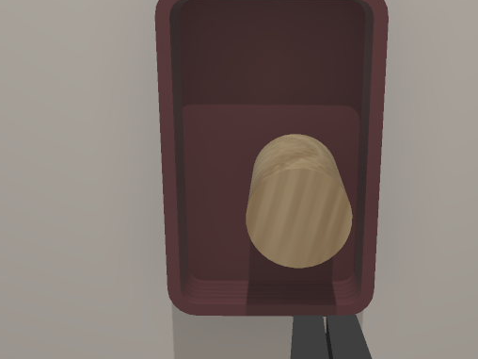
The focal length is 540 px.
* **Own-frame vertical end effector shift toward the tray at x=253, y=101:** Up
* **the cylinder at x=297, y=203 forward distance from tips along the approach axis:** 8.4 centimeters
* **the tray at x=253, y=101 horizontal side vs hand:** Left
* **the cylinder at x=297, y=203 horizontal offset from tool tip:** Left: 0.3 centimeters
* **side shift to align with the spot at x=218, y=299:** Left: 3.9 centimeters
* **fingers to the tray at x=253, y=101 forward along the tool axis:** 14.1 centimeters
